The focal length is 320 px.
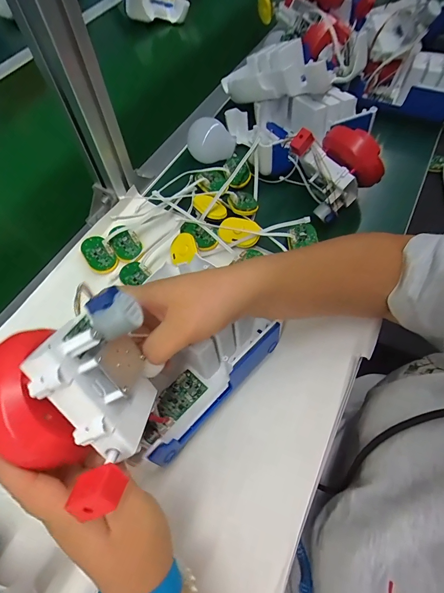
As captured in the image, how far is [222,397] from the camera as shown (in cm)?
29.5

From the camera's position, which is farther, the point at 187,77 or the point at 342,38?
the point at 187,77

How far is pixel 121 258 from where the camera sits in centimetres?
39.9

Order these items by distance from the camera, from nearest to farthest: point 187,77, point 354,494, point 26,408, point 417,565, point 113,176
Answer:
point 26,408 < point 417,565 < point 354,494 < point 113,176 < point 187,77

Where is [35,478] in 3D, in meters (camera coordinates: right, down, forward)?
(-0.107, 0.104, 0.181)

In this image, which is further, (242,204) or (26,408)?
(242,204)

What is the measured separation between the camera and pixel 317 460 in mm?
341

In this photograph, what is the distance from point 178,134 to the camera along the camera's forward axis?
462mm

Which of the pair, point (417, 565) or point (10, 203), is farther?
point (10, 203)

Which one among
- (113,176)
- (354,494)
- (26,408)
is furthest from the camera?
(113,176)

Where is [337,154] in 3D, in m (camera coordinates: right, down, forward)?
(0.141, -0.172, 0.384)

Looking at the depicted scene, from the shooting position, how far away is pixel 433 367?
294 millimetres

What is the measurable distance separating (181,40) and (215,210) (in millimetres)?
630

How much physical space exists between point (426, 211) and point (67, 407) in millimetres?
620

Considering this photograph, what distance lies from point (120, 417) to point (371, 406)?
0.762 feet

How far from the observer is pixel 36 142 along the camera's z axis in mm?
822

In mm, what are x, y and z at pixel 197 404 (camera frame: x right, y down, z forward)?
(-23, 103, 303)

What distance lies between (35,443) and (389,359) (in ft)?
1.618

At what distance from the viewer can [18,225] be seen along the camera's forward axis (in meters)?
0.933

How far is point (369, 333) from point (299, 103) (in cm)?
34.6

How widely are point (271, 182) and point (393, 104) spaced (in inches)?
10.44

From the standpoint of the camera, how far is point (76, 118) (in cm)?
33.1

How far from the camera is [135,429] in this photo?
20.0cm
